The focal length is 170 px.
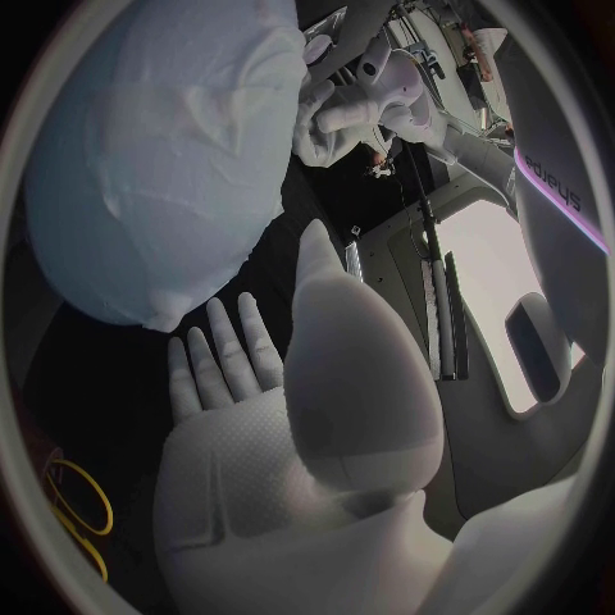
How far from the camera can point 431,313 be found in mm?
487

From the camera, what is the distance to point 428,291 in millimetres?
510

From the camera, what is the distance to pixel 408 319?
1.461 m
